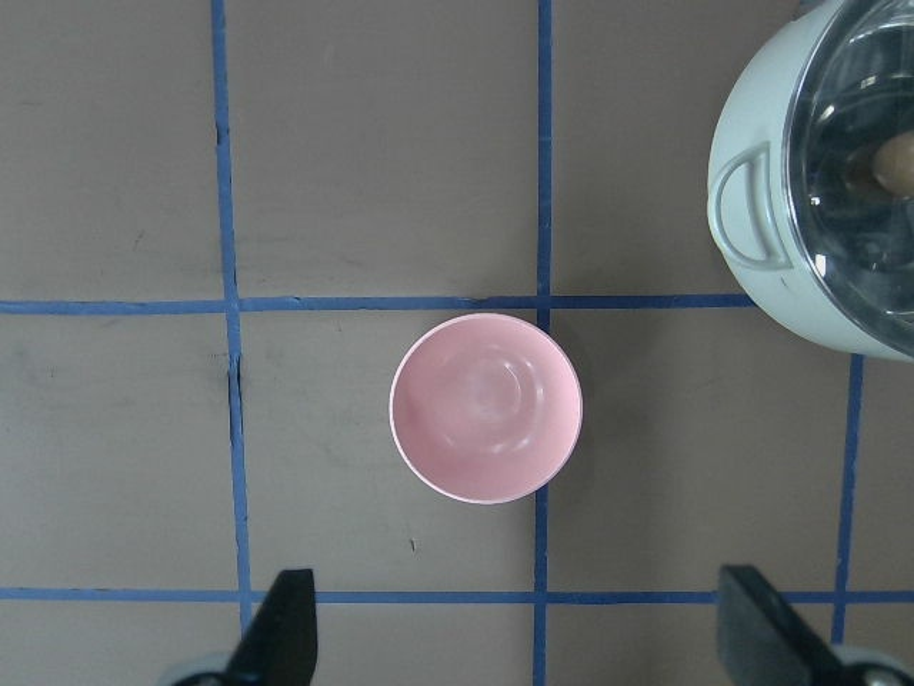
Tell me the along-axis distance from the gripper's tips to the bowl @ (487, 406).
roughly 0.346 meters
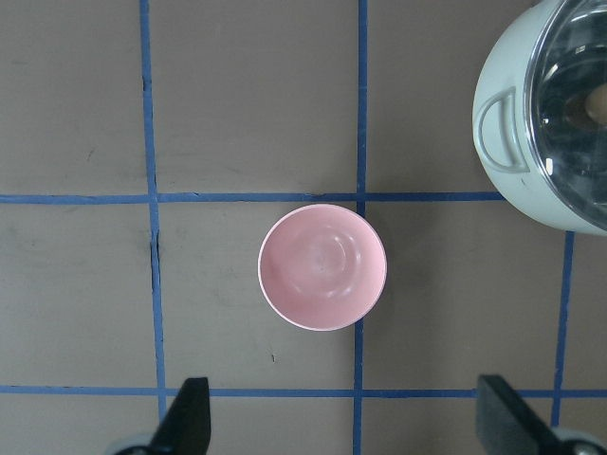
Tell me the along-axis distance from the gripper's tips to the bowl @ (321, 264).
roughly 0.343 meters
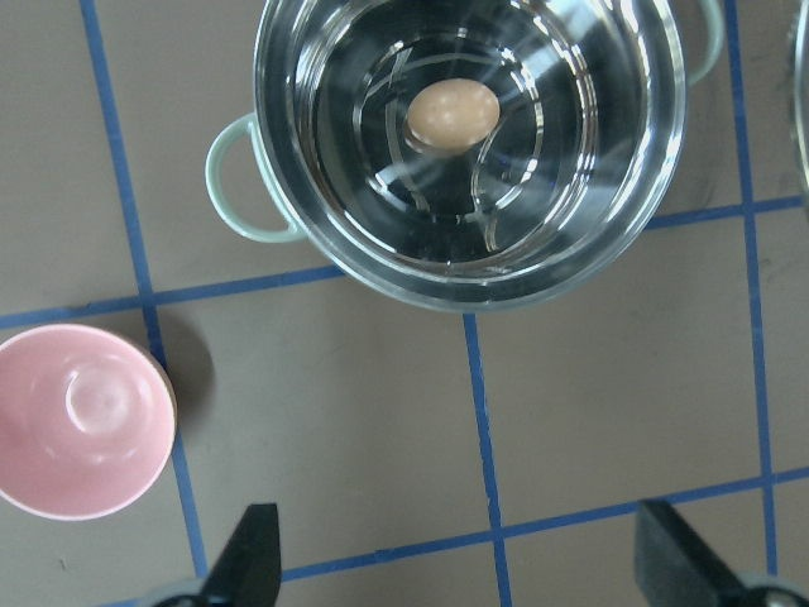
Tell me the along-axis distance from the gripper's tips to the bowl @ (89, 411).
roughly 0.269 meters
